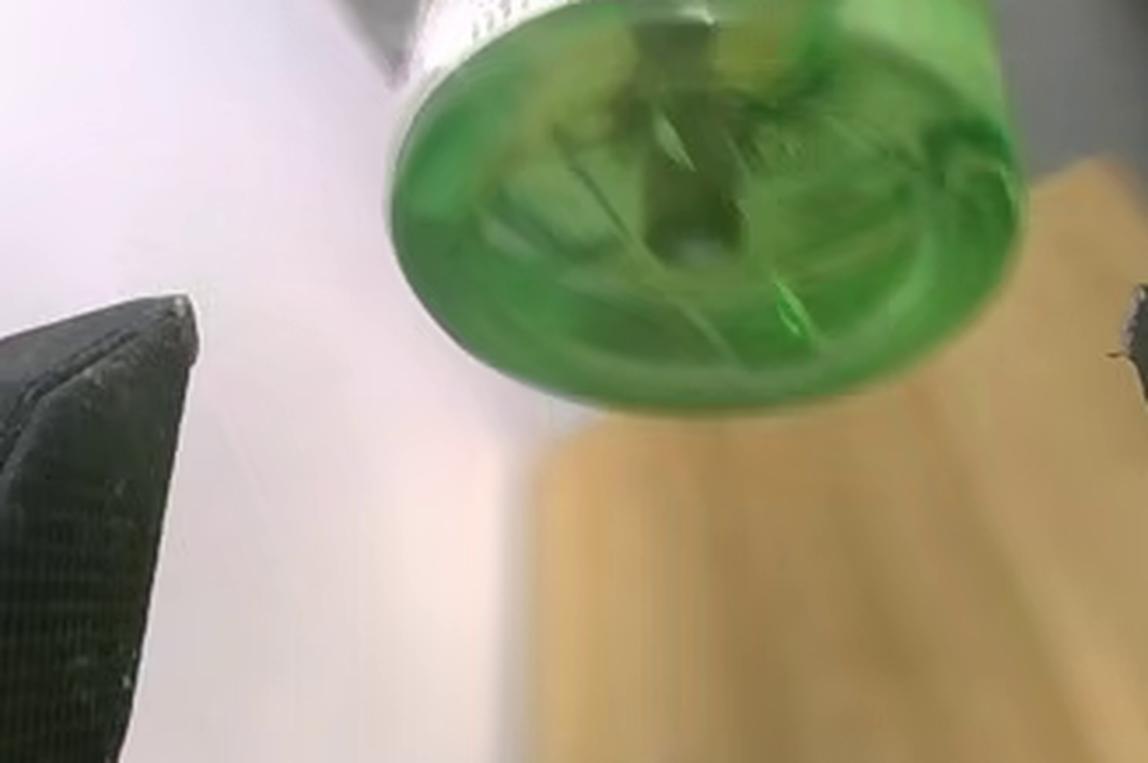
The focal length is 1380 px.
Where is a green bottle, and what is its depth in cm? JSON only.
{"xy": [705, 173], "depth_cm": 10.1}
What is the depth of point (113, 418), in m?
0.08
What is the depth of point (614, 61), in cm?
9.4
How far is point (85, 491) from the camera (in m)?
0.08
